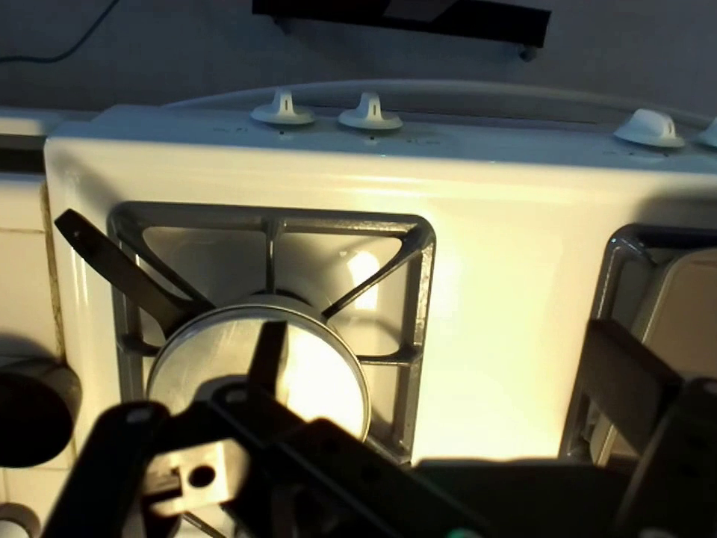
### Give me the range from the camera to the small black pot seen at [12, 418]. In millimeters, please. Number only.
455

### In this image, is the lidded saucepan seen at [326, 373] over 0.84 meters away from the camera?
no

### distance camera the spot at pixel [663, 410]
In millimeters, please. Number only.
127

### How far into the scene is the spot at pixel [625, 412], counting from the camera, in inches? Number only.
5.5

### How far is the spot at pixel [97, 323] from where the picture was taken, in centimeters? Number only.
45.6

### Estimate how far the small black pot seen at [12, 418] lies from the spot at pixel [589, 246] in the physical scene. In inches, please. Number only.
20.0

